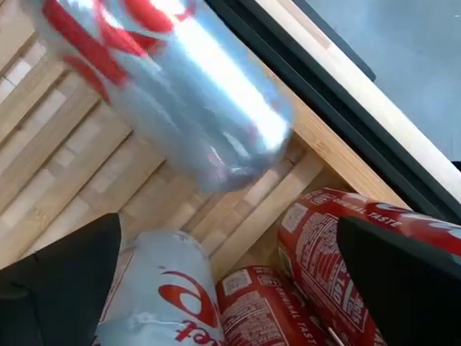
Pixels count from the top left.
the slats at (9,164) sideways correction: 5.2 inches left
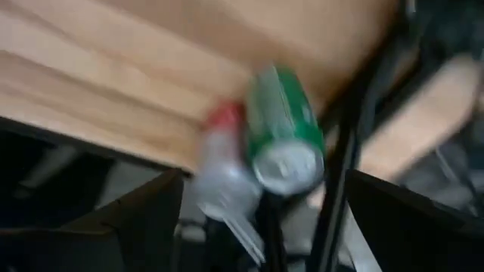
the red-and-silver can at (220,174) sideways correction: 1.4 inches left
